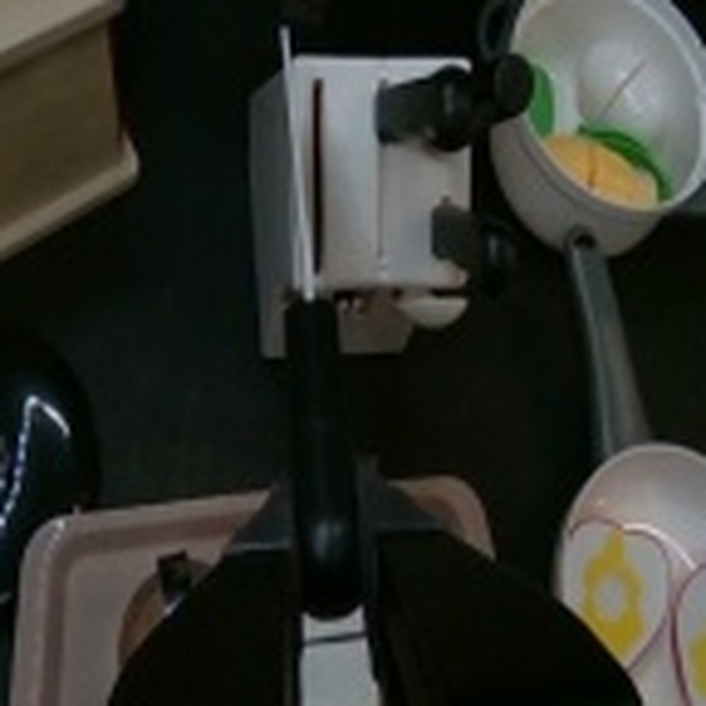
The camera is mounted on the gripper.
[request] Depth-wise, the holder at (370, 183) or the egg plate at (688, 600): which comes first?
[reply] holder
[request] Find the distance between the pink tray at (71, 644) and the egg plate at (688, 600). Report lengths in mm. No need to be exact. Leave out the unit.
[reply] 282
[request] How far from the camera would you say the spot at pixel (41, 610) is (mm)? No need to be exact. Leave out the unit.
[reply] 314
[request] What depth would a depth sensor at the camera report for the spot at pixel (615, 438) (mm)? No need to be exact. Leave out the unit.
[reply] 370
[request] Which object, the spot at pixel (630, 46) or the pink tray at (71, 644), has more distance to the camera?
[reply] spot at pixel (630, 46)
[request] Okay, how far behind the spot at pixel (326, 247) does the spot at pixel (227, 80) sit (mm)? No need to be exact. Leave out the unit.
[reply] 131
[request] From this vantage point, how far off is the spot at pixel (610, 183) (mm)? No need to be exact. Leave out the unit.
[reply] 403
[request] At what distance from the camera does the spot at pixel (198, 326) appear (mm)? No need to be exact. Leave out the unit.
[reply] 383
